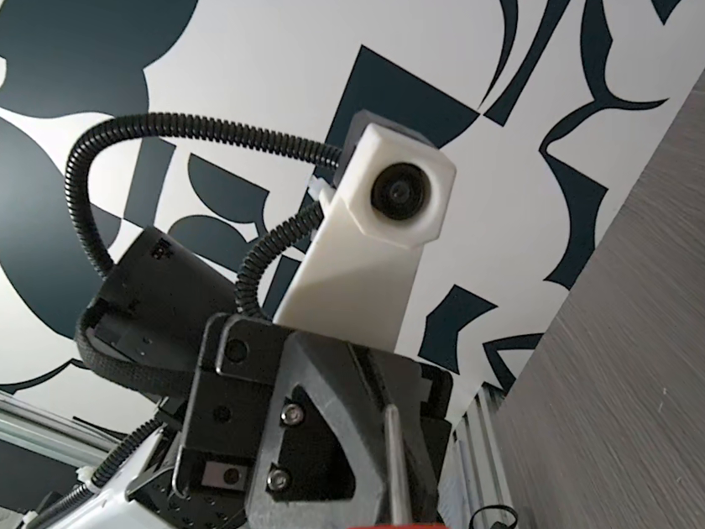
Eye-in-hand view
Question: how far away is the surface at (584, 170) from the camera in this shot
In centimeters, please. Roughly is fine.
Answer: The depth of the surface at (584, 170) is 61 cm.

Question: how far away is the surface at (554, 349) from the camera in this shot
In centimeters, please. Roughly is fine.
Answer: The depth of the surface at (554, 349) is 55 cm.

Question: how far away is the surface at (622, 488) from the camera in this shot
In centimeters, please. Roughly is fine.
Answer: The depth of the surface at (622, 488) is 36 cm.

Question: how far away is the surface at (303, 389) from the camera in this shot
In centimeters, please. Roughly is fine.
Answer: The depth of the surface at (303, 389) is 19 cm.

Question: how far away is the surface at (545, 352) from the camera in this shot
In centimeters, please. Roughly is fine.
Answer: The depth of the surface at (545, 352) is 57 cm.

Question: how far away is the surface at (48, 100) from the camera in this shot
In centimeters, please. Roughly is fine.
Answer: The depth of the surface at (48, 100) is 62 cm.

